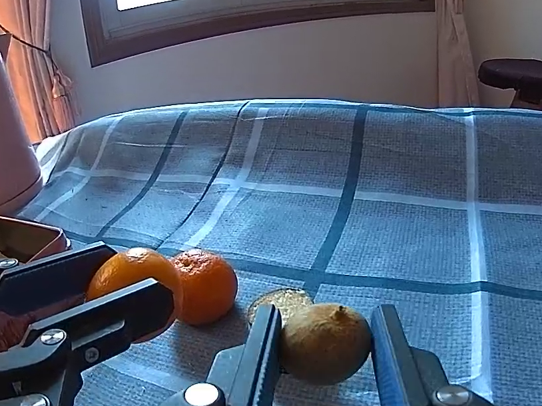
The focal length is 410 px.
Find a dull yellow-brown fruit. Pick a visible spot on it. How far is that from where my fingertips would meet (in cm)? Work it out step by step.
Where the fingertips would meet: pixel (325, 323), depth: about 12.9 cm
Dull yellow-brown fruit: pixel (325, 342), depth: about 10.8 cm
Ahead = object depth - fingertip depth = 10.8 - 12.9 = -2.1 cm
Right of the fingertips: about 0.0 cm
Down from the fingertips: about 0.0 cm
Total distance = sqrt(ahead^2 + right^2 + down^2) = sqrt((-2.1)^2 + 0.0^2 + 0.0^2) = 2.1 cm
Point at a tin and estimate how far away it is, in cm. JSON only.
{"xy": [5, 235], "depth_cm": 29.0}
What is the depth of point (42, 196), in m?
0.412
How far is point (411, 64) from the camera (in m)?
2.104
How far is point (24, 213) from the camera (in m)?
0.379
